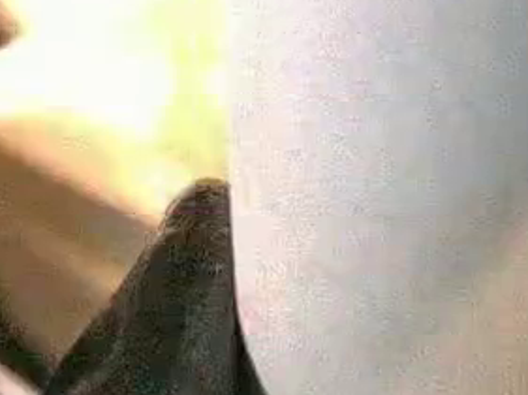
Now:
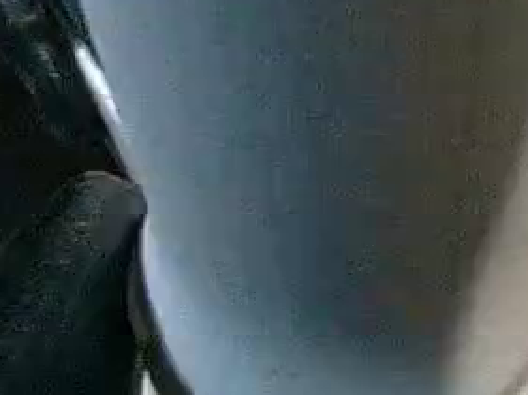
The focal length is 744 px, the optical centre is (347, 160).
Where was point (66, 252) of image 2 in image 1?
on the gripper
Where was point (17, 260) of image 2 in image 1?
on the gripper
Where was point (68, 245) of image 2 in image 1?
on the gripper
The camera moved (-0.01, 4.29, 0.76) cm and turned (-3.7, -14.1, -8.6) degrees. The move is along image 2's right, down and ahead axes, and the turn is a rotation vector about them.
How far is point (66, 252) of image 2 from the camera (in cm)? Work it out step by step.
Match in image 1: it moves with the camera, so can't triangulate
Depth by eye ≈ 7.9 cm
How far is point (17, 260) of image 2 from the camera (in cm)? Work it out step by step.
Match in image 1: it moves with the camera, so can't triangulate
Depth by eye ≈ 7.8 cm
